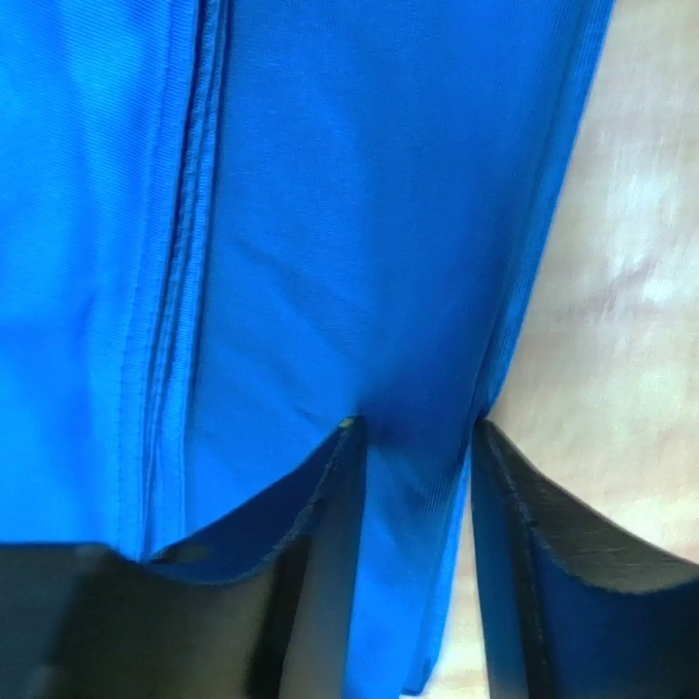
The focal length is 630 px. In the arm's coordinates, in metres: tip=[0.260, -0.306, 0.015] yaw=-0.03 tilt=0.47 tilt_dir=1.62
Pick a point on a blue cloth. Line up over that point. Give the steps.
Blue cloth: at (173, 212)
Going straight down, the gripper lands at: (419, 428)
Error right in the image: about -0.052 m
Error up in the image: about 0.051 m
Image right, in the arm's axes = (cos(yaw), sin(yaw)) = (cos(-0.03), sin(-0.03)) = (1.000, -0.030)
Image up, in the arm's axes = (-sin(yaw), cos(yaw)) = (0.030, 1.000)
Move = error right * image right + error up * image up = -0.052 * (1.000, -0.030) + 0.051 * (0.030, 1.000) = (-0.050, 0.053) m
New position = tip + move = (0.260, -0.306) + (-0.050, 0.053) = (0.210, -0.253) m
Distance to move = sqrt((-0.050)^2 + 0.053^2) = 0.073 m
Already lined up (within 0.02 m)? 0.073 >= 0.02, so no
